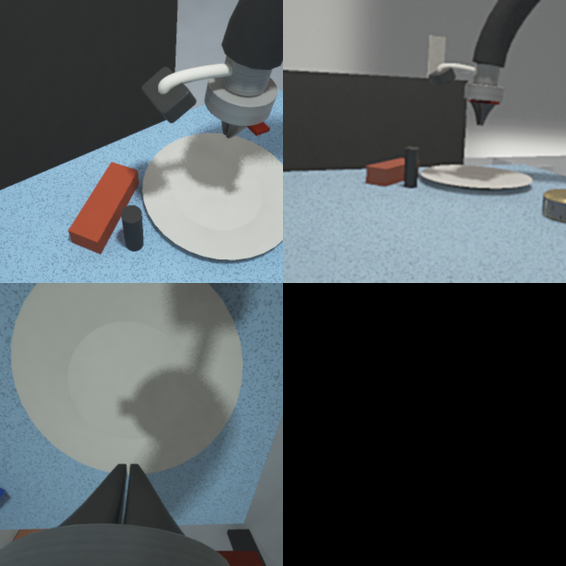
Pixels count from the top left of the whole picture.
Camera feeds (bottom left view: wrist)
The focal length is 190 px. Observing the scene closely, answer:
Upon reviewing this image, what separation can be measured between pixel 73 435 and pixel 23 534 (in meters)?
1.604

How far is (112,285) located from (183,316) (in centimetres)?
6.2

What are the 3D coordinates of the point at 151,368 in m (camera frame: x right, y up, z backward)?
(0.011, 0.056, -0.189)

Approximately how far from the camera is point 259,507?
1.434 m

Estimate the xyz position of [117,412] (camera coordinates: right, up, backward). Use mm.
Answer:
(-27, 14, -215)

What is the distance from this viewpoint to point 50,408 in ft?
0.678

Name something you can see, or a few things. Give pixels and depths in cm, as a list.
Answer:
- plate (127, 370): 19.1 cm

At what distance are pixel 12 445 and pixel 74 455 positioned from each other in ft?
0.278

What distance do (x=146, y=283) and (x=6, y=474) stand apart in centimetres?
29.4

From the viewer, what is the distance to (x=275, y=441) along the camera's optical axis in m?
1.123

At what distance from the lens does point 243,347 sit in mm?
180

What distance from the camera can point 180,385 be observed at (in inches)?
7.76

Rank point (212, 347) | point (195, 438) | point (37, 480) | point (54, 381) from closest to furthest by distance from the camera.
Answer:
point (212, 347) → point (54, 381) → point (195, 438) → point (37, 480)

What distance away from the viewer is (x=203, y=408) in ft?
0.664

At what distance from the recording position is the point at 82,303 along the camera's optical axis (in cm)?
15.7

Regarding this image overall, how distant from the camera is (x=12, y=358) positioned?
17.7 cm

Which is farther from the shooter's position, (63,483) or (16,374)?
(63,483)
